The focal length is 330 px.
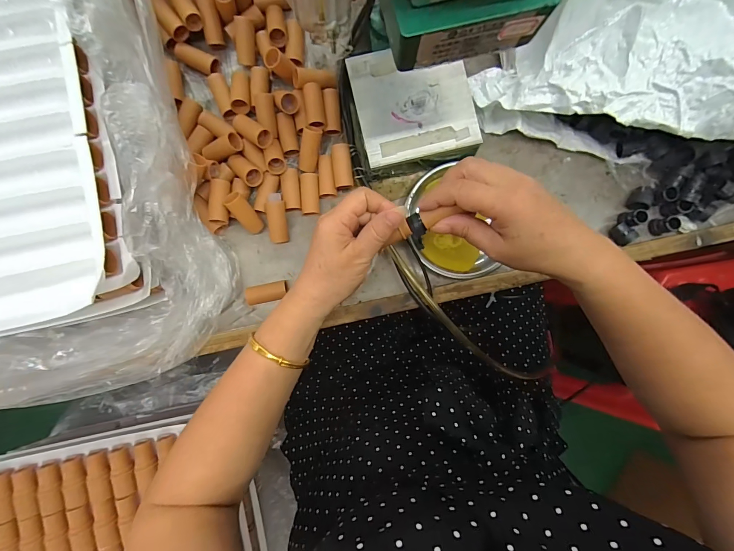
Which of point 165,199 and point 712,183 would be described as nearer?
point 165,199

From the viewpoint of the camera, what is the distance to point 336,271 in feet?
0.887

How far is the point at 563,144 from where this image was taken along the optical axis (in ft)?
1.290

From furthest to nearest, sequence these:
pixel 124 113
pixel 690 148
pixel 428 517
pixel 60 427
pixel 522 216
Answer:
pixel 60 427, pixel 690 148, pixel 124 113, pixel 522 216, pixel 428 517

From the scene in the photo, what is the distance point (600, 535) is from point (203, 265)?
14.93 inches

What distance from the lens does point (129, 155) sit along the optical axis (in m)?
0.256

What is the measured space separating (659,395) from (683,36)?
32.0cm

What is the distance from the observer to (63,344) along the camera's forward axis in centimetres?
32.5

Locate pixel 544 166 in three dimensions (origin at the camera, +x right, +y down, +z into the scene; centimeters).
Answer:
(21.6, -13.2, 40.4)

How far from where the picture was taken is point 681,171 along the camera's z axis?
377mm

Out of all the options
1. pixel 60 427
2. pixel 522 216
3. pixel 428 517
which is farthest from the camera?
pixel 60 427

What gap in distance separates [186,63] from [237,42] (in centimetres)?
6.9

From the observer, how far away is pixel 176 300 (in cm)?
33.4

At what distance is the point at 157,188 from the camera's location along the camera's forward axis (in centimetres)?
27.5

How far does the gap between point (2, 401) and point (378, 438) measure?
14.30 inches

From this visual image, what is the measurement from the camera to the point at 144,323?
317mm

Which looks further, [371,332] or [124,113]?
[371,332]

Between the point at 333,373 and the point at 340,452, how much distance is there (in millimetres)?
121

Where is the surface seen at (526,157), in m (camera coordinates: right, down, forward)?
(0.193, -0.142, 0.402)

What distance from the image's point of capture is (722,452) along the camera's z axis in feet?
0.804

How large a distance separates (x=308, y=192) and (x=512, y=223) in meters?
0.229

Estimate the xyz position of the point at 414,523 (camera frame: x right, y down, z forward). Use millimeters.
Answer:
(25, 130, 175)

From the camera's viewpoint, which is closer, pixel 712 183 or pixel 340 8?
pixel 340 8
